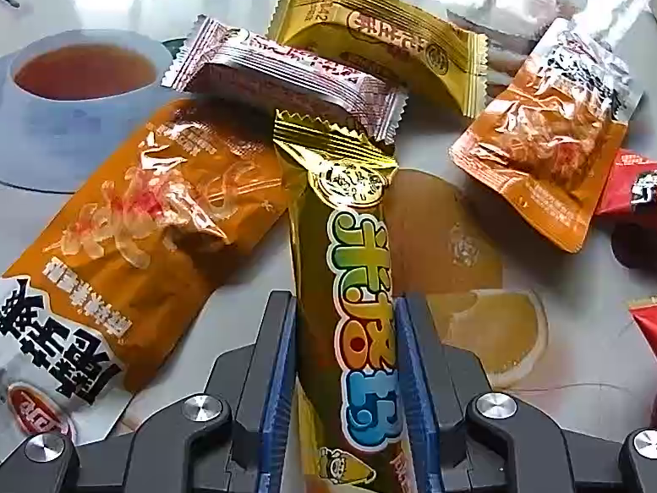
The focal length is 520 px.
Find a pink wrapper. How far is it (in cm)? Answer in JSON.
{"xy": [295, 73], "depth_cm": 15.3}
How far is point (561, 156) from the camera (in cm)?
17.2
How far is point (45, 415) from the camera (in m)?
0.105
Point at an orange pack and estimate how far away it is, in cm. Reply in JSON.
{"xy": [141, 251], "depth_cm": 12.7}
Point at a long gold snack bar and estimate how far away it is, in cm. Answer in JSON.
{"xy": [345, 193], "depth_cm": 12.3}
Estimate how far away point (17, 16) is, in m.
0.167
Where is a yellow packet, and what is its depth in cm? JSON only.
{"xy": [388, 30], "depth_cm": 17.0}
